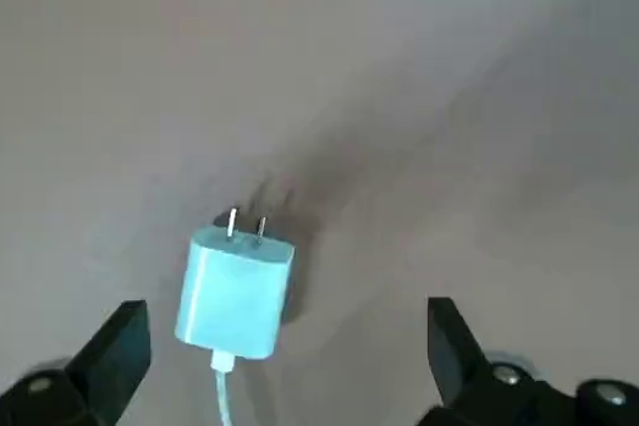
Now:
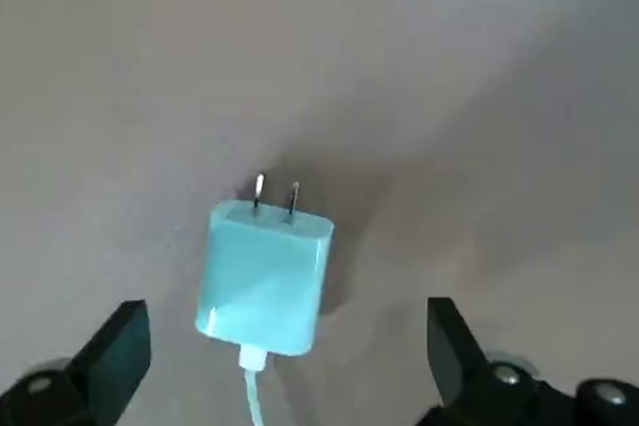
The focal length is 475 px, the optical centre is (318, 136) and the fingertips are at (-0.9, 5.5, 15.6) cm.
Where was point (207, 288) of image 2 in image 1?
[186, 303]
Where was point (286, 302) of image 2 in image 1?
[252, 316]
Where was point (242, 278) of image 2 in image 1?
[215, 296]
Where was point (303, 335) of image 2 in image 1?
[266, 342]
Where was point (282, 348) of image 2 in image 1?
[249, 353]
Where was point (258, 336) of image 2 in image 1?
[228, 343]
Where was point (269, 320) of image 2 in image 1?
[237, 330]
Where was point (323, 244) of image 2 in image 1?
[284, 268]
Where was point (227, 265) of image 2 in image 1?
[204, 284]
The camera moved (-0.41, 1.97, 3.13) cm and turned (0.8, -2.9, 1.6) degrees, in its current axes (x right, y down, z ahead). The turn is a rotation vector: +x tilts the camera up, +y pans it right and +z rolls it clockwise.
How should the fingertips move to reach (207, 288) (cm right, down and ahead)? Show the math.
Same point in image 1: (186, 303)
Lens distortion: small
Without the rotation = (186, 303) rotated by (-0.8, 2.9, -1.6) degrees = (216, 312)
Parallax in y = 312 - 288 = 24 px
Pixels from centre = 312 - 136 = 176 px
Depth = (focal length * move down - pixels from centre * move ahead) / parallax = (475 * 1.97 - 176 * 3.13) / 24 = (935.75 - 550.88) / 24 = 384.87 / 24 = 16.0 cm
Right of the camera = (x - centre x) * depth / focal length = (207 - 318) * 16.0 / 475 = -3.7 cm
Down from the camera = (y - centre y) * depth / focal length = (288 - 136) * 16.0 / 475 = 5.1 cm
From the fingertips = (right, down, depth) - fingertips = (-3.7, 5.1, 16.0) - (-0.9, 5.5, 15.6) = (-2.8, -0.4, 0.4) cm
Between the fingers? maybe
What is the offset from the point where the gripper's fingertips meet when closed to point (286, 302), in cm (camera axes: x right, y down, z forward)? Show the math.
Same point in image 1: (252, 316)
Lens distortion: small
Without the rotation = (252, 316) rotated by (-0.8, 2.9, -1.6) degrees = (281, 324)
Parallax in y = 324 - 302 = 22 px
Pixels from centre = 324 - 136 = 188 px
Depth = (focal length * move down - pixels from centre * move ahead) / parallax = (475 * 1.97 - 188 * 3.13) / 22 = (935.75 - 588.44) / 22 = 347.31 / 22 = 15.8 cm
Right of the camera = (x - centre x) * depth / focal length = (286 - 318) * 15.8 / 475 = -1.1 cm
Down from the camera = (y - centre y) * depth / focal length = (302 - 136) * 15.8 / 475 = 5.5 cm
From the fingertips = (right, down, depth) - fingertips = (-1.1, 5.5, 15.8) - (-0.9, 5.5, 15.6) = (-0.2, 0.0, 0.2) cm
Between the fingers? yes
